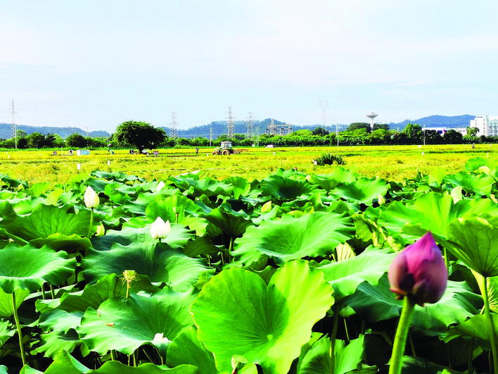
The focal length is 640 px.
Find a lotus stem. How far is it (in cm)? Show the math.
Pixel: (18, 328)
Edge pixels: (12, 292), (24, 365)
Span in the image = √((24 - 12)² + (365 - 292)²) = 74 px
Actual span ≈ 21.9 cm
Distance from the camera = focal length · actual span / span in the image = 640 · 21.9 / 74 = 189.4 cm
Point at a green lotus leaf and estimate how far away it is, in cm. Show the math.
Pixel: (422, 317)
Edge pixels: (347, 301), (477, 310)
Span in the image = √((477 - 347)² + (310 - 301)²) = 130 px
Actual span ≈ 36.1 cm
Distance from the camera = focal length · actual span / span in the image = 640 · 36.1 / 130 = 177.7 cm
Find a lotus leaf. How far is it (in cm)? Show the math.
Pixel: (145, 263)
Edge pixels: (84, 259), (205, 269)
Span in the image = √((205 - 84)² + (269 - 259)²) = 121 px
Actual span ≈ 44.1 cm
Distance from the camera = focal length · actual span / span in the image = 640 · 44.1 / 121 = 233.3 cm
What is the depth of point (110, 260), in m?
2.275
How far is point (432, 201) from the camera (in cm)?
237.9
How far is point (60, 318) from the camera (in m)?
1.947
